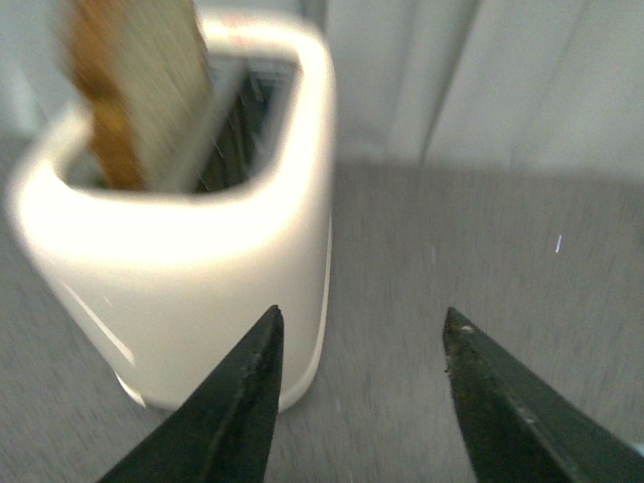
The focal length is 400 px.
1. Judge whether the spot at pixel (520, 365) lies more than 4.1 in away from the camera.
no
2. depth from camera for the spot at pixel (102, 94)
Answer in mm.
132 mm
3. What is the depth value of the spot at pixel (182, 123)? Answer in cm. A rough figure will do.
18 cm
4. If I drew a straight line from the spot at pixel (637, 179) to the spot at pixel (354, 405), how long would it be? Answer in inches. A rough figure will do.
17 in
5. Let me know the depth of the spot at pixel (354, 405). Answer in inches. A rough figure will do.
11 in
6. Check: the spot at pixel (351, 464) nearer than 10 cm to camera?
no
